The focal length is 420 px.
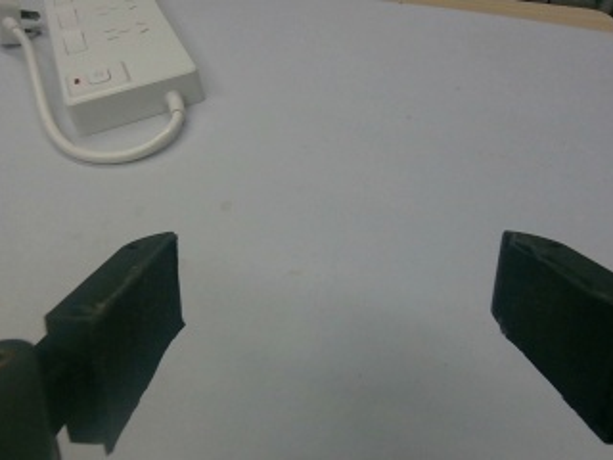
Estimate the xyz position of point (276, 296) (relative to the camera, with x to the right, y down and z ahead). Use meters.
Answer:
(-0.014, 0.031, 0.194)

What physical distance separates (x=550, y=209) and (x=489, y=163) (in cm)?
4.3

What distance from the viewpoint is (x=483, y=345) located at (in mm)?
178

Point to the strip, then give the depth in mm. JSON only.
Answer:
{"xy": [106, 60], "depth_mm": 282}

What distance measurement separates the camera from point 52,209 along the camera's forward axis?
0.229 m

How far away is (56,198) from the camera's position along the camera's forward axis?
23.4 centimetres

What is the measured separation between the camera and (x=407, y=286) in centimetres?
19.6

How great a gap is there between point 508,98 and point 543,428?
0.718ft

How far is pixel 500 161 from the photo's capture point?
0.250 m

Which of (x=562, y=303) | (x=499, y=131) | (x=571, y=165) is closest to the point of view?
(x=562, y=303)

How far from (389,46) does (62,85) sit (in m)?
0.242

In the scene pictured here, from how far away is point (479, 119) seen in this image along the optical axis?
0.275m

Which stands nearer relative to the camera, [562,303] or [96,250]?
[562,303]

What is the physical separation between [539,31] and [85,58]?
1.168 feet

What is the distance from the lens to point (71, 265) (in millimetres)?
205

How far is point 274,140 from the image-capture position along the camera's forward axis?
264mm

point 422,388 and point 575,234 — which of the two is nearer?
point 422,388

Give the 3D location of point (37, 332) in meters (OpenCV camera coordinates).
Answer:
(-0.120, 0.046, 0.183)
